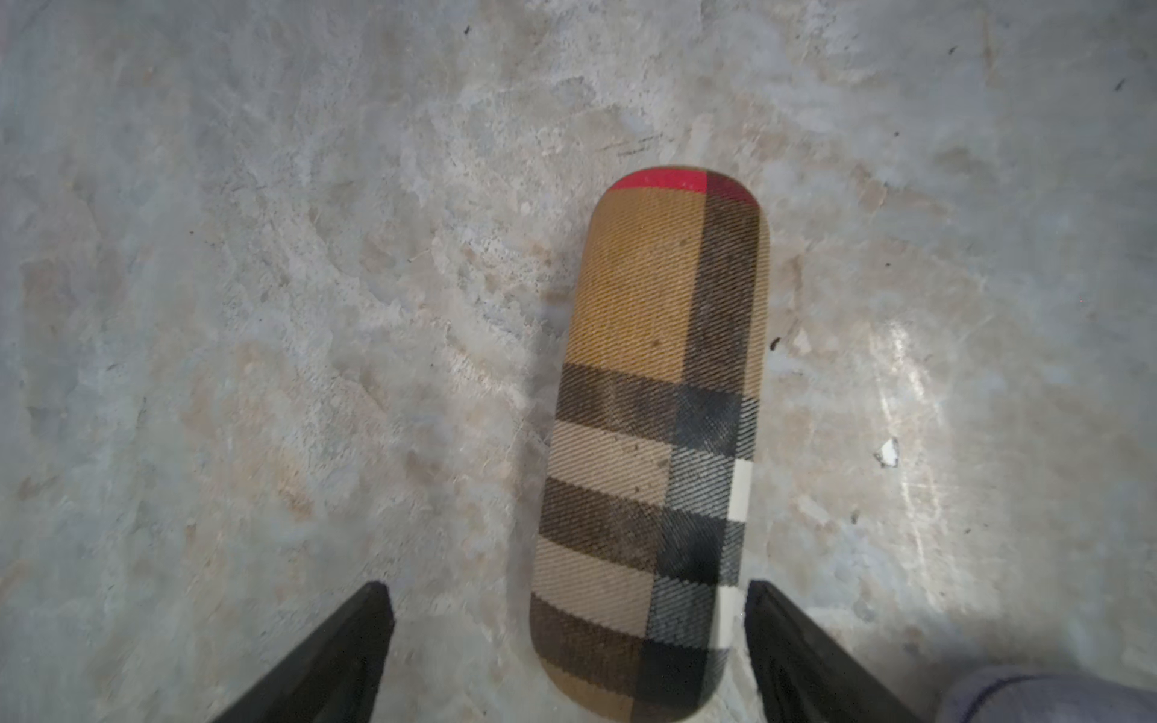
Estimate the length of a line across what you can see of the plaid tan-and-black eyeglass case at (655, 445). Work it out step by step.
True span ≈ 5.9 cm
Edge pixels: (553, 435), (754, 455)
Span in pixels = √((754 - 553)² + (455 - 435)²) = 202 px
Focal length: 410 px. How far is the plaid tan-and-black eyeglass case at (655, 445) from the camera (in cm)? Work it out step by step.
Distance from the camera = focal length · true span / span in pixels = 410 · 5.9 / 202 = 12.0 cm
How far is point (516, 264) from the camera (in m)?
0.176
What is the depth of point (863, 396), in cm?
14.0
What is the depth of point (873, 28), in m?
0.159
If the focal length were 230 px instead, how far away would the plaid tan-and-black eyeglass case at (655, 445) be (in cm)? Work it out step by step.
Distance from the camera = focal length · true span / span in pixels = 230 · 5.9 / 202 = 6.7 cm
